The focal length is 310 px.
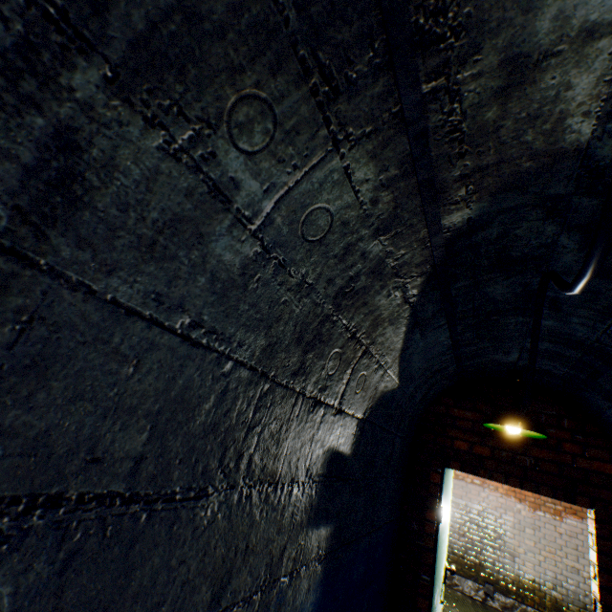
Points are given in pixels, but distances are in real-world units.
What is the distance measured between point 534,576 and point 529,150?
7976mm

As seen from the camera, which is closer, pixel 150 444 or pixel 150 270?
pixel 150 270

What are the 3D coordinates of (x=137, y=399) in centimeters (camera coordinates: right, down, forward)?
(-35, 19, 64)

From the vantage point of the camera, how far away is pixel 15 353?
0.47 metres

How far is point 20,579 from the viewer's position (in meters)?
0.49

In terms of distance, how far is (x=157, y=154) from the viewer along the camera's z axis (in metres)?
0.57

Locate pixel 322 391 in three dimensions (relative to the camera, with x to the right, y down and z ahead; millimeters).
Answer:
(73, 373, 1334)

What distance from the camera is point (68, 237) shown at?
0.50 m

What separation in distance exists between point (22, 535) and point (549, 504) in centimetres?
821

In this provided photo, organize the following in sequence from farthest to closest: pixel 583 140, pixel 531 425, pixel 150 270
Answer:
pixel 531 425
pixel 583 140
pixel 150 270

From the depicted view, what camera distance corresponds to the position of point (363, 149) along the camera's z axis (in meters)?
0.84

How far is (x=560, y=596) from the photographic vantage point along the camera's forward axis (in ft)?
17.6

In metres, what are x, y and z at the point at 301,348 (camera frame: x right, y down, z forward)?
(-0.02, 0.16, 1.13)

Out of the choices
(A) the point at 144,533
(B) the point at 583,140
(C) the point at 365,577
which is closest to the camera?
(A) the point at 144,533

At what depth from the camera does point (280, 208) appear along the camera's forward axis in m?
0.82

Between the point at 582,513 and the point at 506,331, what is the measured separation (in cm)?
635

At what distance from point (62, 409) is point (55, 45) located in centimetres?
56

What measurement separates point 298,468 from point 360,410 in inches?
24.3

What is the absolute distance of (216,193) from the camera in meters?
0.68

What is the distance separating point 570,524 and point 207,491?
7.91 metres

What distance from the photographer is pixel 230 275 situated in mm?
788

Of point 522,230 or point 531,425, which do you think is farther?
point 531,425
